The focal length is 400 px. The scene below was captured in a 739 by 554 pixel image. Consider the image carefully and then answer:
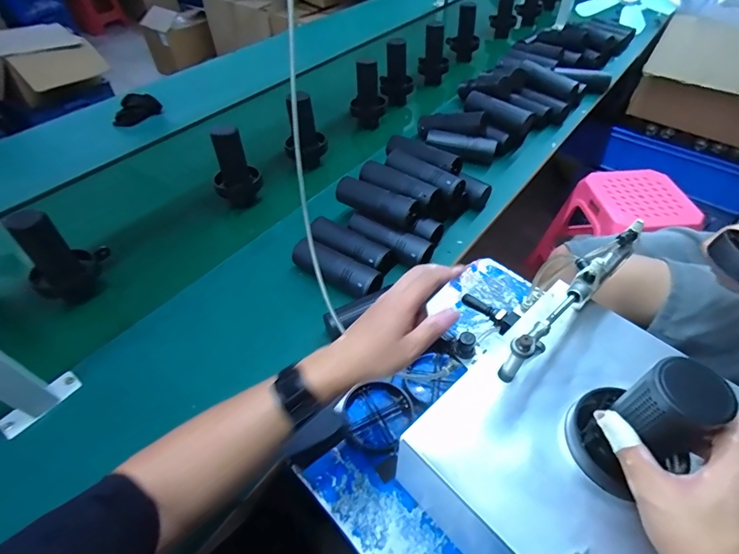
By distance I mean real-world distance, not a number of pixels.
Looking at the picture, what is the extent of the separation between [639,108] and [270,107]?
1.343 meters

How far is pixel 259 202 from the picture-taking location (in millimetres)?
856

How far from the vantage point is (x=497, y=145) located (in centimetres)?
92.6

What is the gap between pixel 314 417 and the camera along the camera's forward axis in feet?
1.236

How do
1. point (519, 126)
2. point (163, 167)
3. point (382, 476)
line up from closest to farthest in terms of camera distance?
1. point (382, 476)
2. point (519, 126)
3. point (163, 167)

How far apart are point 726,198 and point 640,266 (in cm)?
127.7

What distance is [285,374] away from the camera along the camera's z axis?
1.329 feet

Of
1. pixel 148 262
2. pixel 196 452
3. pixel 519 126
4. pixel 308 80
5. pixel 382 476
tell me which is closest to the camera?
pixel 196 452

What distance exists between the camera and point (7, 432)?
54.9 cm

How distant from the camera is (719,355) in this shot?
603mm

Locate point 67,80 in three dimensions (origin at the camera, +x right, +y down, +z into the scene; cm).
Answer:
(-160.9, -105.0, 210.7)

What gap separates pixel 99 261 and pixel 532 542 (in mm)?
785

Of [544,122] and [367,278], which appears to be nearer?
[367,278]

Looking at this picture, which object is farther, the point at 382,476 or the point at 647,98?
the point at 647,98

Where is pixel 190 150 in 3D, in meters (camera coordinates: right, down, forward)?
(-0.487, -0.343, 1.074)

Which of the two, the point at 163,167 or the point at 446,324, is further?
the point at 163,167

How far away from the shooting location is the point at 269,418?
1.269 feet

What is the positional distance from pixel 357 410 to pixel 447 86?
4.212 ft

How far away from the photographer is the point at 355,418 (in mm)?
565

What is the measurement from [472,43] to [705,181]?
3.348 feet

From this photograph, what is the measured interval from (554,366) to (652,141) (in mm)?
1554

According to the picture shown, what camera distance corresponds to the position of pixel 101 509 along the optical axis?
33.3 centimetres

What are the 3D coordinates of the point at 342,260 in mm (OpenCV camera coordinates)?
(-46, -28, 678)
